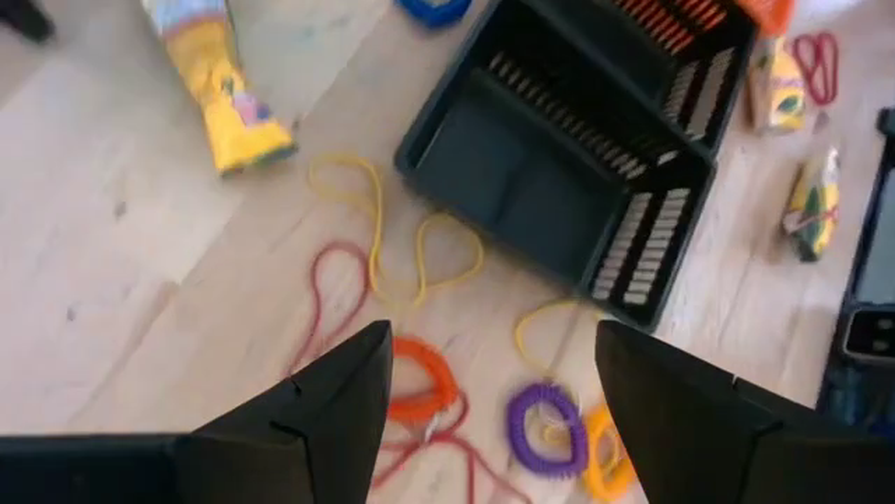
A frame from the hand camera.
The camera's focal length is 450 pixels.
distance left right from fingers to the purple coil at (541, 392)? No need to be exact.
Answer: Right: 4 cm.
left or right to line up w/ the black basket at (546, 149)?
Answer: Right.
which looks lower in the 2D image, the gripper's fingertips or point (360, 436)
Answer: Point (360, 436).
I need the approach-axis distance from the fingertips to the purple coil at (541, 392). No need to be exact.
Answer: Around 11 cm.
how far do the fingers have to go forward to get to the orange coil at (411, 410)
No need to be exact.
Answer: Around 9 cm.
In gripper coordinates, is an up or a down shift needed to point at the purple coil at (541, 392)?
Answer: Down.
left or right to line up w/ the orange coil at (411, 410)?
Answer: Left.
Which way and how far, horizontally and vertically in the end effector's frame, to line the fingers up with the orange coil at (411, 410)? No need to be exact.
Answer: Left: 3 cm, then down: 10 cm.
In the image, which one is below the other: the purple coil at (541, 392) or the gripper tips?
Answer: The purple coil at (541, 392).
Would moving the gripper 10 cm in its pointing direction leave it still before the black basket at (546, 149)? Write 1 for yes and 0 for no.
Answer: 1
